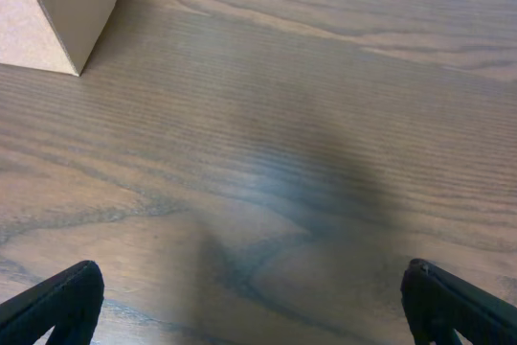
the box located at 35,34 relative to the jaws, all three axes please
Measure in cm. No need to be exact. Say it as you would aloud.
left: fourteen centimetres, up: seven centimetres, forward: fifteen centimetres
